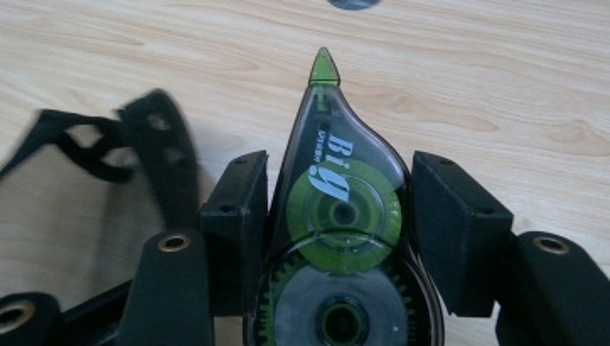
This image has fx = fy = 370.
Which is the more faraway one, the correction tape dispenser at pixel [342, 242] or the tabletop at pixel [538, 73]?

Seen from the camera, of the correction tape dispenser at pixel [342, 242] and the tabletop at pixel [538, 73] the further one is the tabletop.

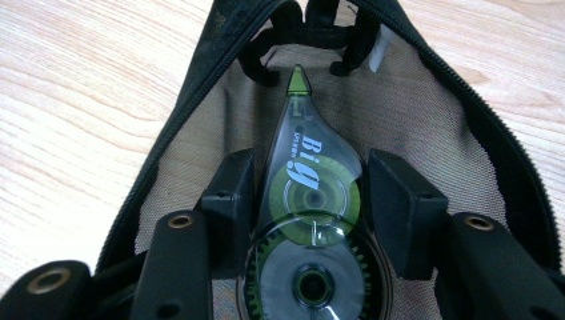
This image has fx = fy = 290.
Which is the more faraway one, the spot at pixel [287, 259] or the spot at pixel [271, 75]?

Seen from the camera, of the spot at pixel [287, 259] and the spot at pixel [271, 75] the further one is the spot at pixel [271, 75].

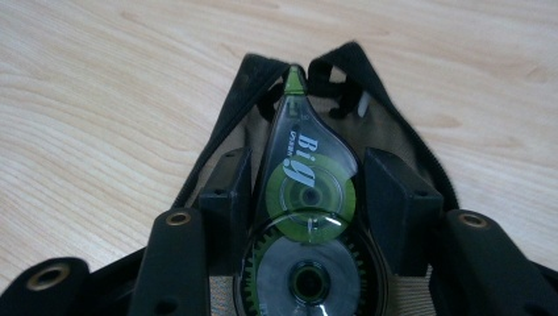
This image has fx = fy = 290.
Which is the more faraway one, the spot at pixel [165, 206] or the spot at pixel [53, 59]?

Seen from the camera, of the spot at pixel [165, 206] and the spot at pixel [53, 59] the further one is the spot at pixel [53, 59].

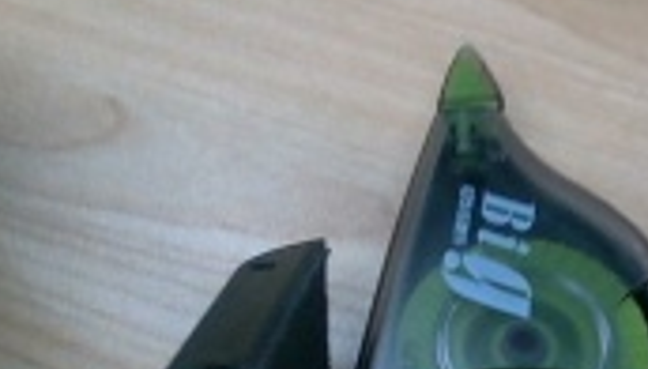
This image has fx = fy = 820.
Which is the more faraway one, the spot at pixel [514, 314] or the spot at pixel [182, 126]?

Seen from the camera, of the spot at pixel [514, 314] and the spot at pixel [182, 126] the further one is the spot at pixel [182, 126].

